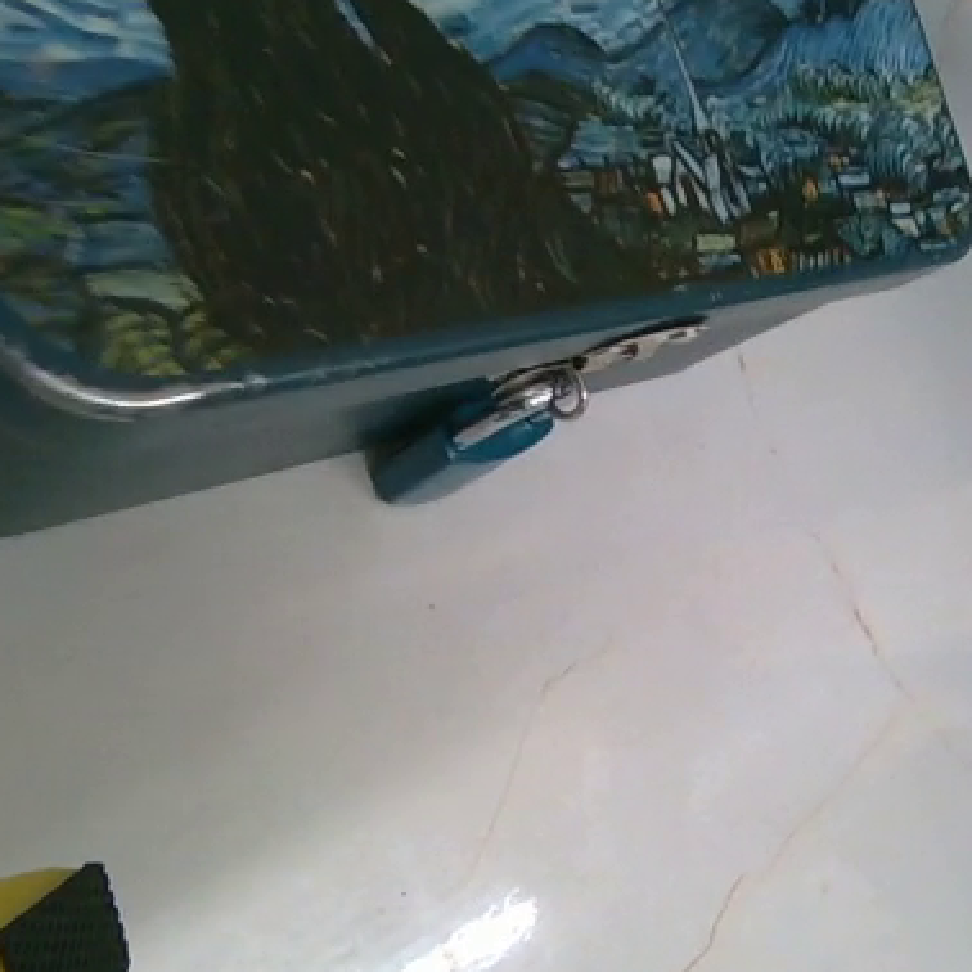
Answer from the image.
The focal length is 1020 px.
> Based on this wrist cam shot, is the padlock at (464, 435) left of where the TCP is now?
Yes
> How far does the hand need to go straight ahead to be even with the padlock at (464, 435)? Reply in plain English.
About 0.085m along the axis.
